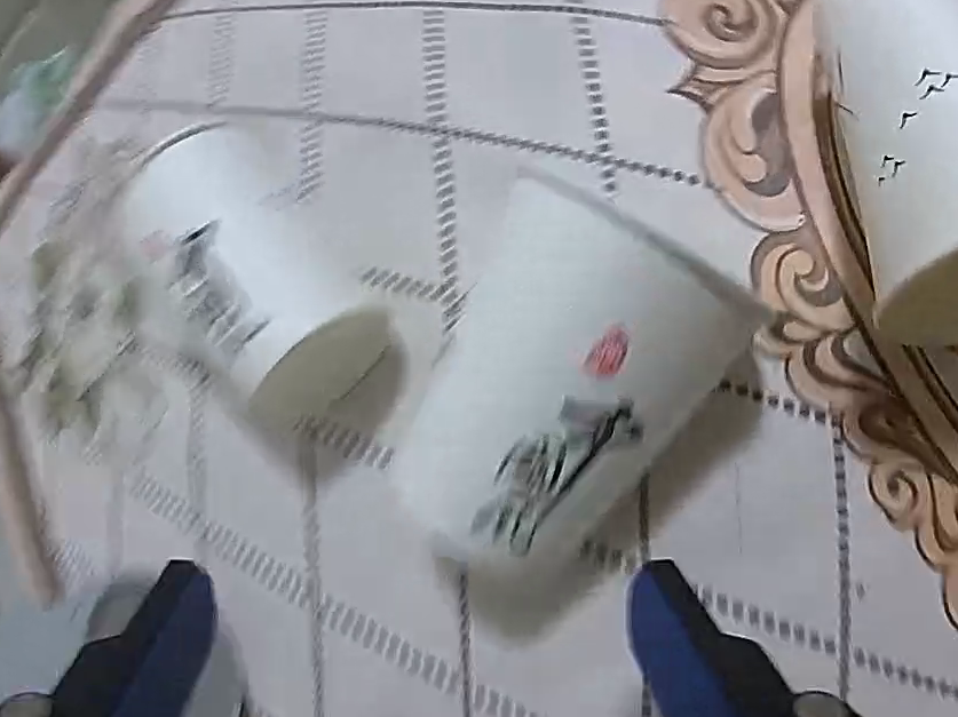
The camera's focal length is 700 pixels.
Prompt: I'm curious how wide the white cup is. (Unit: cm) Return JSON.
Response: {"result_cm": 6.0}

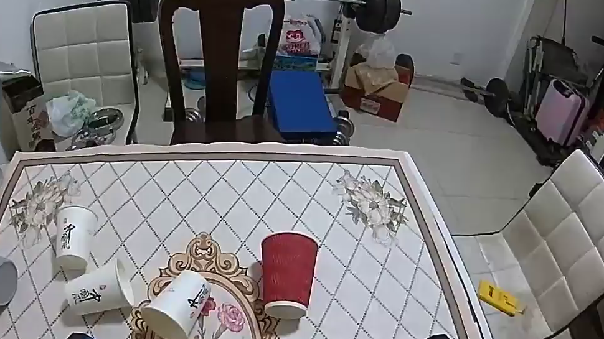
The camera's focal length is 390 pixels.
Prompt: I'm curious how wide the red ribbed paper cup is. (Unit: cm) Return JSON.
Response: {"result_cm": 7.4}

